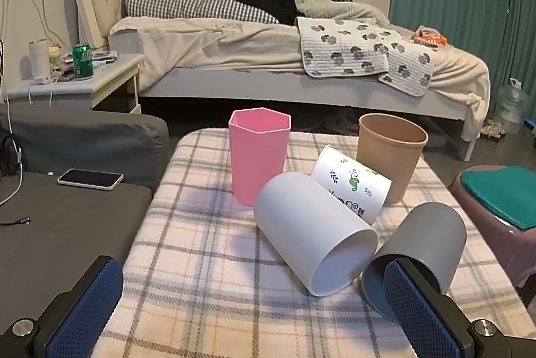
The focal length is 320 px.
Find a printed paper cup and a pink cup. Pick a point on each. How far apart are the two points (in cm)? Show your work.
Printed paper cup: at (350, 181), depth ≈ 31.1 cm
Pink cup: at (258, 160), depth ≈ 32.1 cm
Gap in the image plane ≈ 9.5 cm
Depth gap = 32.1 − 31.1 = 1.0 cm
Total distance = √(gap in the image plane² + depth gap²) = √(9.5² + 1.0²) = 9.6 cm
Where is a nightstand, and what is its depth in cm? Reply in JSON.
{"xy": [76, 84], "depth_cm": 86.5}
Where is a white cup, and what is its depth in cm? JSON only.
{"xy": [310, 229], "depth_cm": 23.4}
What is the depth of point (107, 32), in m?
1.326
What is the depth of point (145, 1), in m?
1.389
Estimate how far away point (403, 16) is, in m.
2.548
